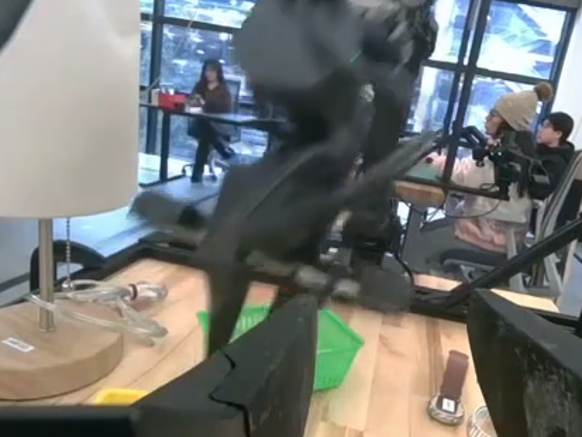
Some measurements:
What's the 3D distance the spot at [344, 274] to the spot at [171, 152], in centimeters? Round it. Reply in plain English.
430 centimeters

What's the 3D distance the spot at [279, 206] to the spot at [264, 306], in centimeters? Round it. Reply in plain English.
31 centimeters

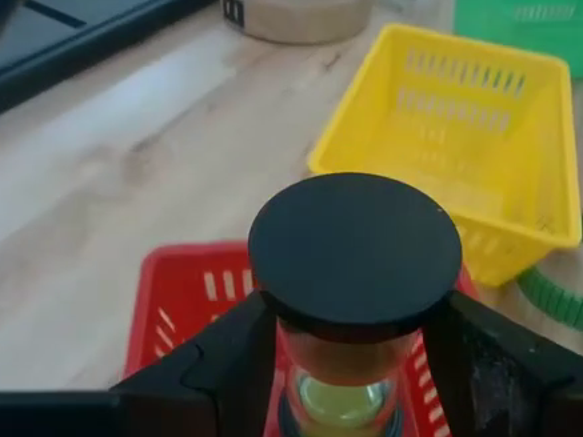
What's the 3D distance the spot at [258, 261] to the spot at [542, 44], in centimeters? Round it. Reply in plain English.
32 centimeters

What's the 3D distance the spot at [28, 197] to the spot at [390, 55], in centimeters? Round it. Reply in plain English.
23 centimeters

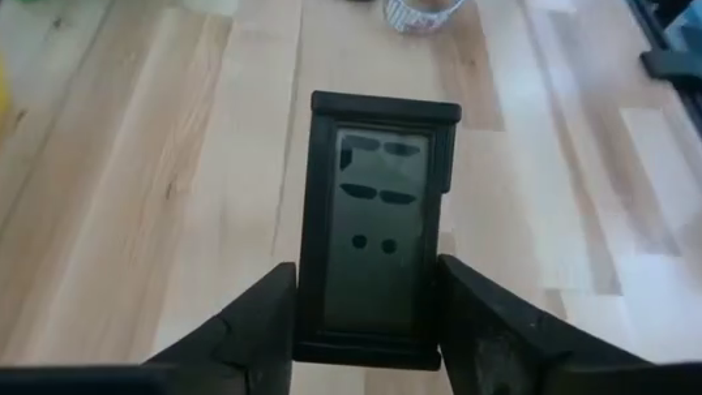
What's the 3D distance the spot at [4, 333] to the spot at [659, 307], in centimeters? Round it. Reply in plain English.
30 centimeters

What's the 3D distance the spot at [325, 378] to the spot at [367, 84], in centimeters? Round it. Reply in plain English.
18 centimeters

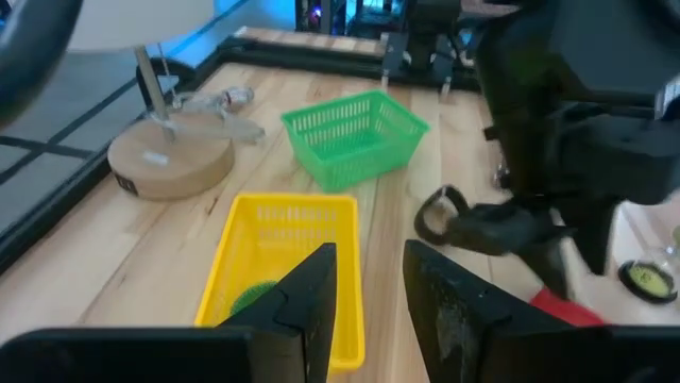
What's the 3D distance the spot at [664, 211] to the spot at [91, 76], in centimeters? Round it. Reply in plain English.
310 centimeters

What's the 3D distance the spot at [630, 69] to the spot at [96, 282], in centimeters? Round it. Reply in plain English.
41 centimeters

